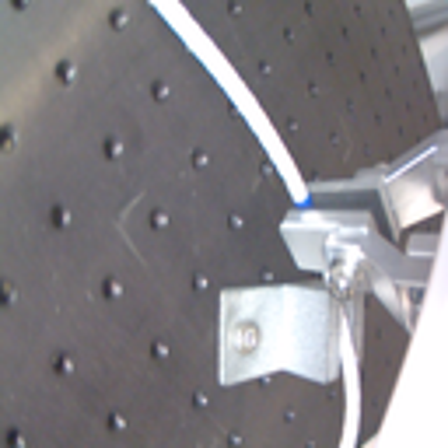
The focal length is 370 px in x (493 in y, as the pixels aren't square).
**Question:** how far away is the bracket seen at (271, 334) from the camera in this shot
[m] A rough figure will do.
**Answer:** 0.16 metres

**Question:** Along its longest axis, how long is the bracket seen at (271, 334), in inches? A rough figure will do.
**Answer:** 2 inches

